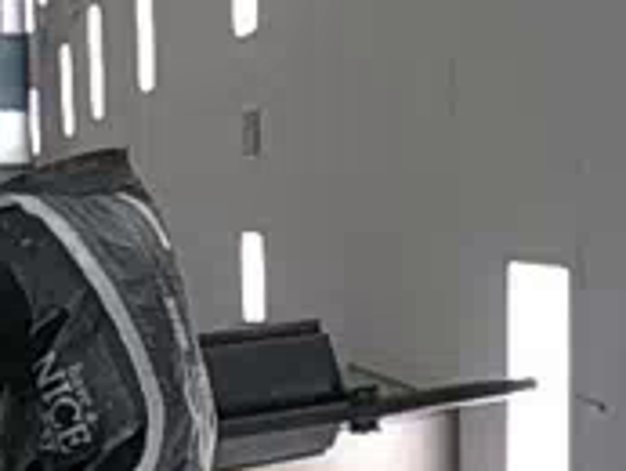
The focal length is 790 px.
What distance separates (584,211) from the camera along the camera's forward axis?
227.5cm

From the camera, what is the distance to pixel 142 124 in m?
6.606

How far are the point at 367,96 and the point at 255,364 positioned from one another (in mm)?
1751

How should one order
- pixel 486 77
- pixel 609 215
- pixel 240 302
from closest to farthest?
pixel 609 215 → pixel 486 77 → pixel 240 302

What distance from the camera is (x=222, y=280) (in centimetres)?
501.7

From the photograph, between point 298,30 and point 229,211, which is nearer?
point 298,30

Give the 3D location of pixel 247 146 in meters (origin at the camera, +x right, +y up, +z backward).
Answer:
(-0.384, 0.508, -4.501)

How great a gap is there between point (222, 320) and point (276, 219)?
1.146 m

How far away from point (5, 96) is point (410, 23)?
28.060 feet

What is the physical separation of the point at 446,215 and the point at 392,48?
0.727m

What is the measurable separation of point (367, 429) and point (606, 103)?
1.102 meters

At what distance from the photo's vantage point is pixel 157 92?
6.159 meters

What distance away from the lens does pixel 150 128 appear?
636.9 cm

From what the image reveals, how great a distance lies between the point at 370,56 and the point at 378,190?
0.550m

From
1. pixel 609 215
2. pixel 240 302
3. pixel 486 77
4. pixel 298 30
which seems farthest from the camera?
pixel 240 302

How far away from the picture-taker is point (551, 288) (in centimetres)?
240.1

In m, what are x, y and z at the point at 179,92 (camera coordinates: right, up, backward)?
(-0.978, 1.034, -5.632)

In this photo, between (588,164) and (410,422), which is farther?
(410,422)

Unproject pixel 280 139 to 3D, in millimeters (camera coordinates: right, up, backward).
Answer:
(-179, 496, -4082)

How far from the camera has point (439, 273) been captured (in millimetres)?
2910

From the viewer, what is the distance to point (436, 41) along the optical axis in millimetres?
2856

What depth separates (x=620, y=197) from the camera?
7.093ft

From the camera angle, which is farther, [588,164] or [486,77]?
[486,77]
